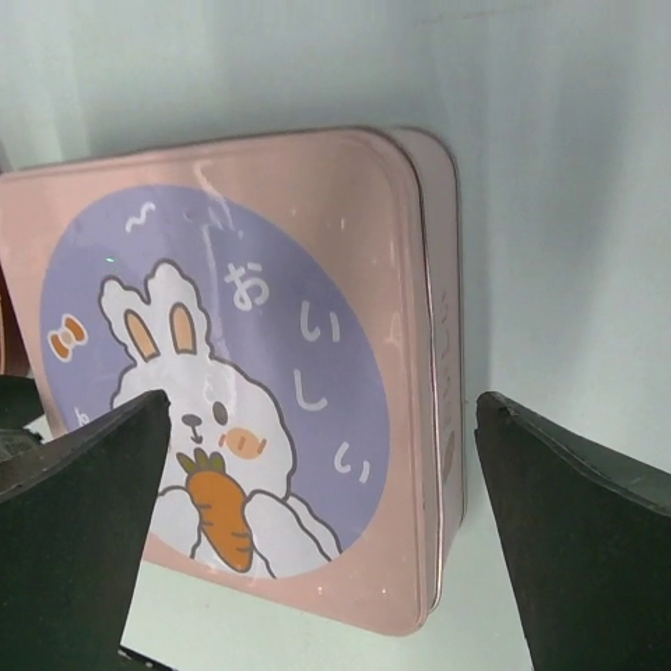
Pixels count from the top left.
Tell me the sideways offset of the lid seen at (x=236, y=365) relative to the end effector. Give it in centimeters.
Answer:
Left: 3.1 centimetres
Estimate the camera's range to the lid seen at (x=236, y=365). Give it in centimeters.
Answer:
19.8 centimetres
